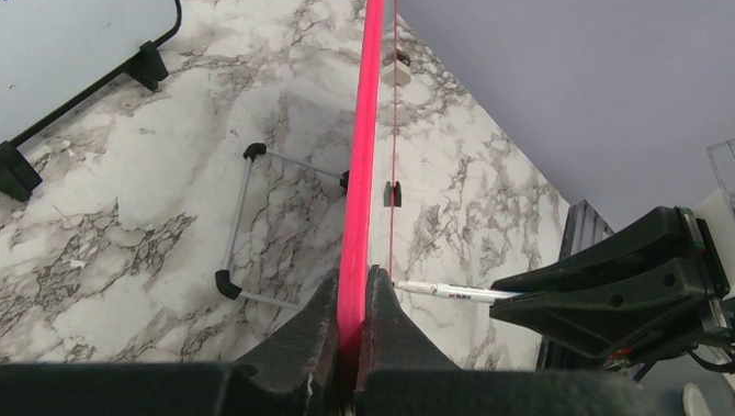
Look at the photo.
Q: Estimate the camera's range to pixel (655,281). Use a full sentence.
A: Relative to the camera, pixel (655,281) sits at a depth of 0.260 metres.
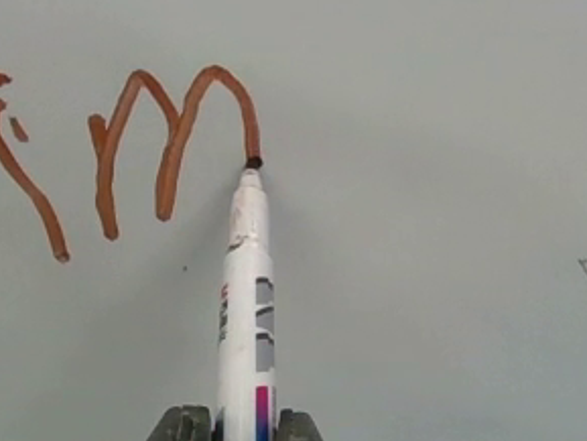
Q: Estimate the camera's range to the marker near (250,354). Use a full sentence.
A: Relative to the camera, the marker near (250,354) sits at a depth of 0.150 metres.
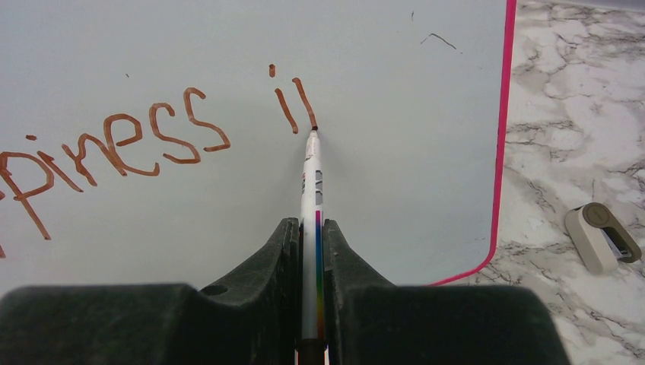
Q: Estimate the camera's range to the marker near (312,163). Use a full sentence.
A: Relative to the camera, the marker near (312,163) sits at a depth of 0.170 metres.
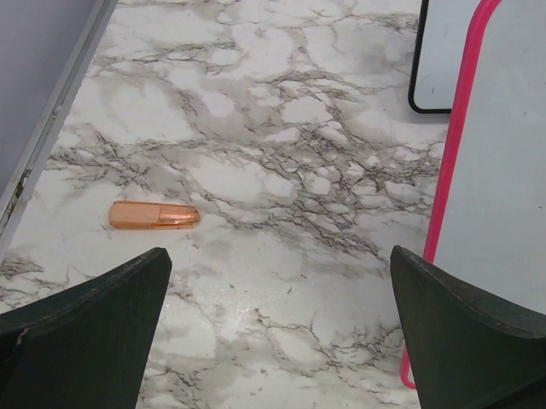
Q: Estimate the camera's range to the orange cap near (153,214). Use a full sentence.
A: Relative to the camera, the orange cap near (153,214) sits at a depth of 0.370 metres.
